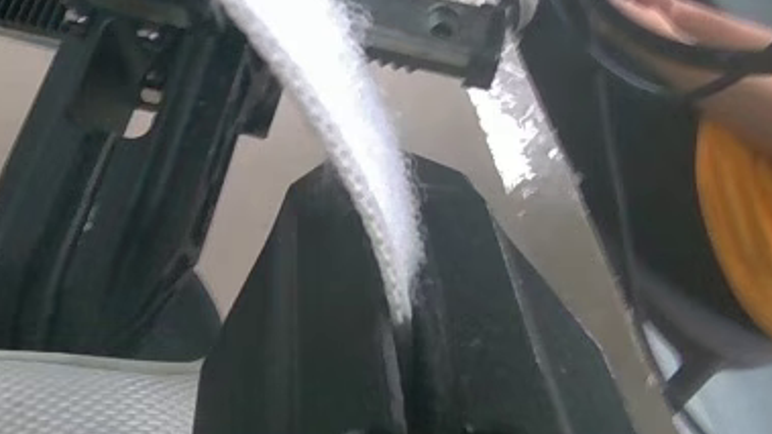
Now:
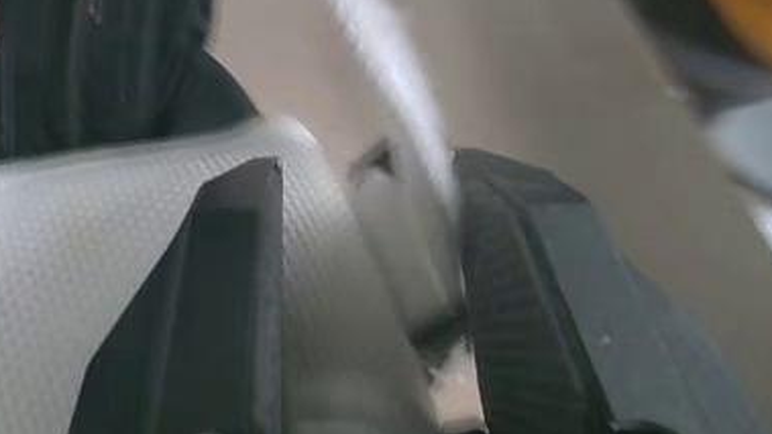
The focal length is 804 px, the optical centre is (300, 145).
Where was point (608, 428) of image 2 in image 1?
on the gripper
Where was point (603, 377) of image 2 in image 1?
on the gripper
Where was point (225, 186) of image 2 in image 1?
on the gripper
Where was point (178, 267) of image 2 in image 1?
on the gripper
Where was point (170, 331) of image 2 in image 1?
on the gripper
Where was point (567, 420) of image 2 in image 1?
on the gripper
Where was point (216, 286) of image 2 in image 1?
on the gripper
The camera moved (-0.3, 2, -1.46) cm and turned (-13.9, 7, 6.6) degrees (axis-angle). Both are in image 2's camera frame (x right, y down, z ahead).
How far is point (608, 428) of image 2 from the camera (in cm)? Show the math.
In image 1: it moves with the camera, so can't triangulate
Depth by eye ≈ 5.8 cm
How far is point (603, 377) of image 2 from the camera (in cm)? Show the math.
In image 1: it moves with the camera, so can't triangulate
Depth by eye ≈ 6.0 cm
